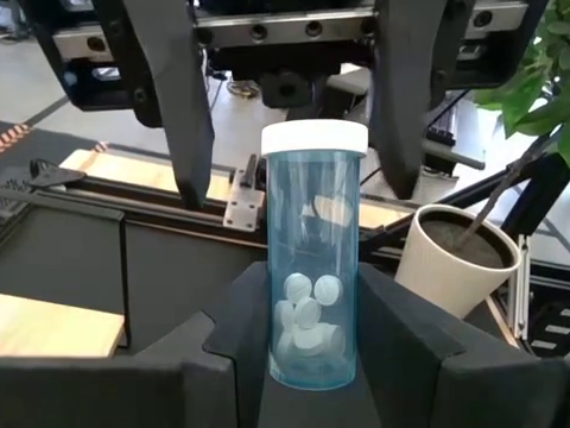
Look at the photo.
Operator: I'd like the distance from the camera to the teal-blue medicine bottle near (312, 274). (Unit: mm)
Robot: Approximately 93 millimeters.
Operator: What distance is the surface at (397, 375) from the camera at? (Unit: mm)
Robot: The camera is 75 millimeters from the surface at (397, 375).
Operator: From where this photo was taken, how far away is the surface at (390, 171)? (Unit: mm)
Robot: Approximately 106 millimeters.
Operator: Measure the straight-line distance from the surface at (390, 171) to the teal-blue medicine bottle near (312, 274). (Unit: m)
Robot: It comes to 0.037 meters.
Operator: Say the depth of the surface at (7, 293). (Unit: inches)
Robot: Depth: 16.9 inches.
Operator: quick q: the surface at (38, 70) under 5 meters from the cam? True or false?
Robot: true
